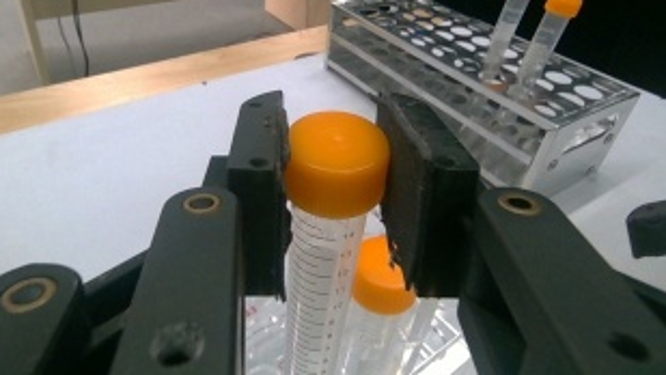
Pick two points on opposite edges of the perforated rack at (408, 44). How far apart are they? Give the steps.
Physical size ≈ 25.2 cm
Edges: (331, 34), (605, 154)
Size in the image = √((605 - 331)² + (154 - 34)²) = 299 px
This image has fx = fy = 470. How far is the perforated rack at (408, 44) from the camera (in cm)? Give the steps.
Distance from the camera = focal length · physical size / size in the image = 470 · 25.2 / 299 = 39.6 cm
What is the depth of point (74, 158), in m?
0.36
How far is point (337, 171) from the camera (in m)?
0.09
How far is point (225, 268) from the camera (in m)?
0.06
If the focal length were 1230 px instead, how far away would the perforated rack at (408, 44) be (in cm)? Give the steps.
Distance from the camera = focal length · physical size / size in the image = 1230 · 25.2 / 299 = 103.7 cm
